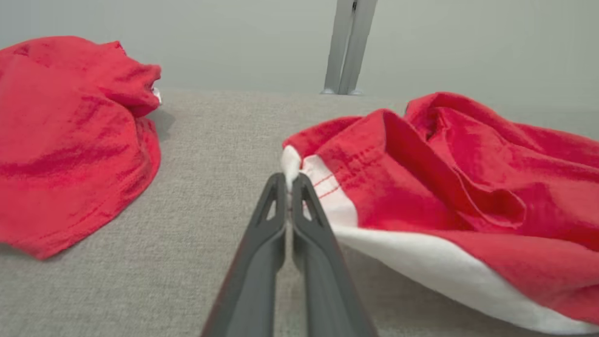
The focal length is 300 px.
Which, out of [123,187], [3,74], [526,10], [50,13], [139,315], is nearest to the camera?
[139,315]

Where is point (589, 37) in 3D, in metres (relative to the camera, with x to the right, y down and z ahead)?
(0.641, -0.290, 0.663)

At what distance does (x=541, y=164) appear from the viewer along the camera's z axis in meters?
0.21

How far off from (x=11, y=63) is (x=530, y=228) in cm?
39.7

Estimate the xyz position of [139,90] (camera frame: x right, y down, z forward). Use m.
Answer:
(-0.127, -0.062, 0.227)

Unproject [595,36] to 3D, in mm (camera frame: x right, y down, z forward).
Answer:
(655, -292, 665)

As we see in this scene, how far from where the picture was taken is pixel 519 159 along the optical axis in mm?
212

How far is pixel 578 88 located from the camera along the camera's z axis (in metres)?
0.75

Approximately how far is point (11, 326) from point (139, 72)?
189 mm

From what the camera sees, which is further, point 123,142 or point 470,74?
point 470,74

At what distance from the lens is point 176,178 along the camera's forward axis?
0.22 m

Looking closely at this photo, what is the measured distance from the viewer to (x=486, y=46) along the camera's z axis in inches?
25.87

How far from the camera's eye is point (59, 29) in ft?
1.80

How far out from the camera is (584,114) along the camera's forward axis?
1.365 ft

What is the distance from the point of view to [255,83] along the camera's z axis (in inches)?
26.09

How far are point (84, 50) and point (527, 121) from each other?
0.47 m

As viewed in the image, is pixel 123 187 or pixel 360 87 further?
pixel 360 87

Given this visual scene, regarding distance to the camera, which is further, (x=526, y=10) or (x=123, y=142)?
(x=526, y=10)

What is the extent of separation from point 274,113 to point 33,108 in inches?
8.12

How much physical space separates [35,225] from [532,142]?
1.138 ft

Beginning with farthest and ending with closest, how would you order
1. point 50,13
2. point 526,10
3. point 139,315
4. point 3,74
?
1. point 526,10
2. point 50,13
3. point 3,74
4. point 139,315

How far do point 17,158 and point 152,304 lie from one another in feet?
0.46

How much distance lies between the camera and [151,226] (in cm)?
18.8
